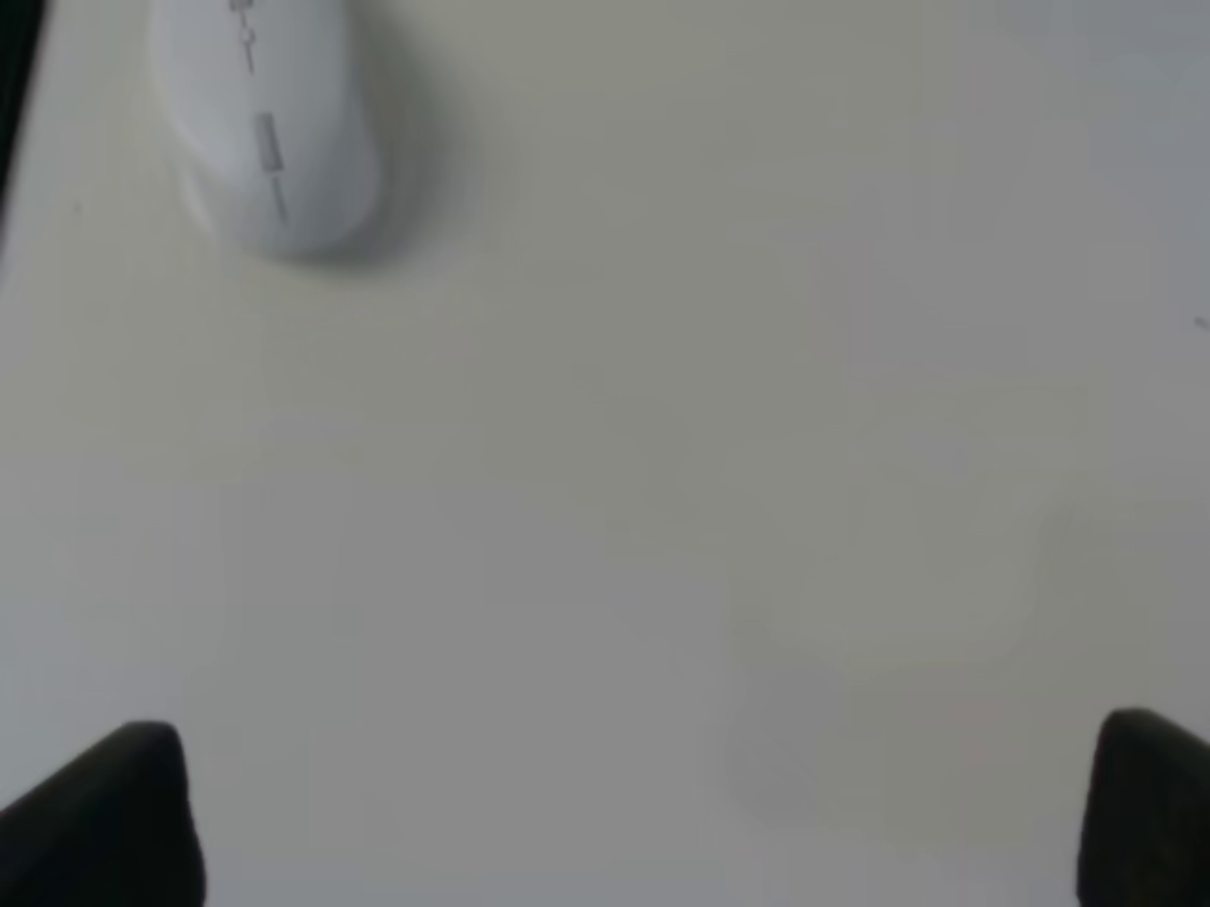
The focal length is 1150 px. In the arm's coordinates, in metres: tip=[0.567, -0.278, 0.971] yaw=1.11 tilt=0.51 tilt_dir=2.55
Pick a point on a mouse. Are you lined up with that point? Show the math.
Mouse: pixel (263, 133)
Spot straight below the gripper: (531, 632)
Offset right in the picture ≈ -0.083 m
Offset up in the picture ≈ 0.152 m
Picture right, in the arm's axes = (cos(yaw), sin(yaw)) = (cos(1.11), sin(1.11)) = (0.445, 0.896)
Picture up, in the arm's axes = (-sin(yaw), cos(yaw)) = (-0.896, 0.445)
Move = offset right × picture right + offset up × picture up = -0.083 × (0.445, 0.896) + 0.152 × (-0.896, 0.445) = (-0.173, -0.007) m
Goal = tip + move = (0.567, -0.278) + (-0.173, -0.007) = (0.394, -0.285) m
Length of the move = √((-0.173)² + (-0.007)²) = 0.173 m
Lined up (within 0.02 m)? 0.173 ≥ 0.02, so no
